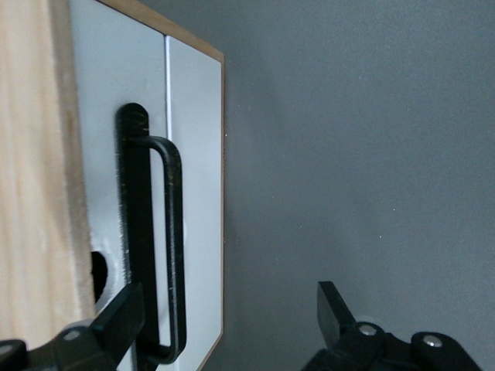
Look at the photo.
### Compute the displacement from the fingertips to the handle near (134,146) in the end-effector frame. (in centimeters)
left by 6.3, up by 8.7, forward by 3.4

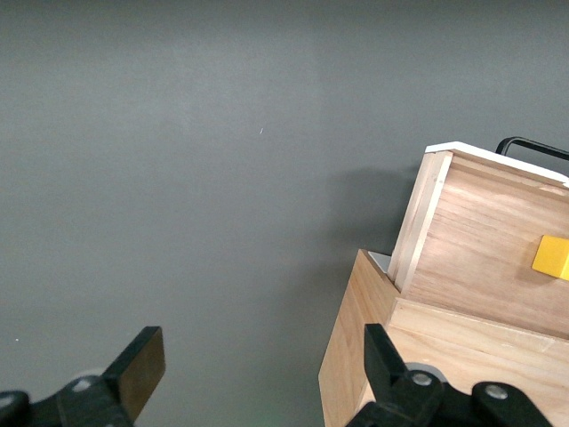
### Compute the displacement from the fingertips to the black bar handle in the end-effector frame. (in centimeters)
right by 30.1, up by 13.0, forward by 26.4

